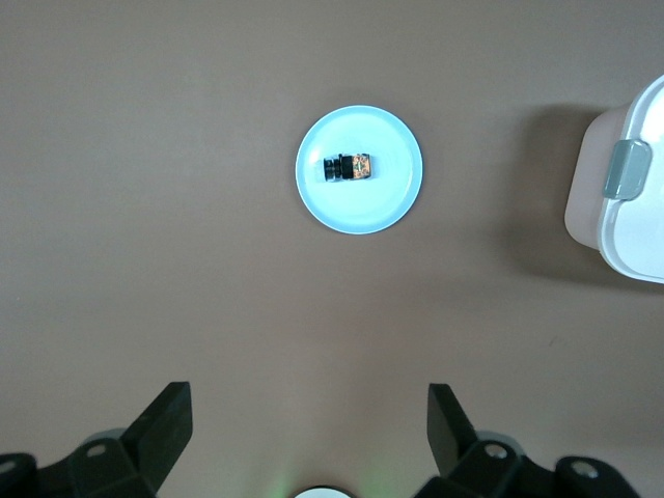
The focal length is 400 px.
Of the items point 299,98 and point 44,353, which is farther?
point 44,353

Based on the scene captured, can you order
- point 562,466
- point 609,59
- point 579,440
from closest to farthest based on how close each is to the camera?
point 562,466, point 609,59, point 579,440

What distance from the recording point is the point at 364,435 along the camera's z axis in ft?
2.26

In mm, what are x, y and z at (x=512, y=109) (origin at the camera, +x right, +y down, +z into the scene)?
(258, -210, 583)

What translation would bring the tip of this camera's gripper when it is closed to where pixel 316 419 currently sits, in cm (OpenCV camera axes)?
(-2.1, 22.3, 52.3)

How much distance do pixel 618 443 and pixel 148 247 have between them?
84.5 cm

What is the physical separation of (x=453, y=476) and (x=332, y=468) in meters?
0.69

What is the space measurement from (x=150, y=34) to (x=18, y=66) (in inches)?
8.29

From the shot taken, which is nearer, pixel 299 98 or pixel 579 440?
pixel 299 98

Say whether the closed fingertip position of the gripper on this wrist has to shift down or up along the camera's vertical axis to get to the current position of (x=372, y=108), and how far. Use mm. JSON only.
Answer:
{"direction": "up", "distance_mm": 270}

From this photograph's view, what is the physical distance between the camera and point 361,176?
582 mm

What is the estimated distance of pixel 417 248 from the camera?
2.053ft

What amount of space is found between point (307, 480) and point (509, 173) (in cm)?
61.9

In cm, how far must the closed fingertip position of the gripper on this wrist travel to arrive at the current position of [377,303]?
48.7

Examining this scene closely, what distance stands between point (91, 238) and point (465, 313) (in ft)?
2.01

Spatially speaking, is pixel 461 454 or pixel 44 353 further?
pixel 44 353

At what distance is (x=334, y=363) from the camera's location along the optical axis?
66.7cm

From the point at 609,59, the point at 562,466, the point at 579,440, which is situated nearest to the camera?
the point at 562,466

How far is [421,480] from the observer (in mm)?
701

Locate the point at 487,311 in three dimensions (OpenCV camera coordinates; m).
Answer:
(0.242, 0.093, 0.640)

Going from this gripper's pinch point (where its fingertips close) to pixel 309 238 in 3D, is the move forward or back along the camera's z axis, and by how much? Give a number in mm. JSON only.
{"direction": "forward", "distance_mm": 466}

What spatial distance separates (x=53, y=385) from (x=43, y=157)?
15.34 inches

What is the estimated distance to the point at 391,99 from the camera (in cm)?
58.8

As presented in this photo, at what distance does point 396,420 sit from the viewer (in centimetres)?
68.1

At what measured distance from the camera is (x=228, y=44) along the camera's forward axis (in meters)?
0.58

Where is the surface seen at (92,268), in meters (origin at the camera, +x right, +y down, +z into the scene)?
(-0.397, 0.024, 0.654)

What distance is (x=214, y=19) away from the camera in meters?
0.58
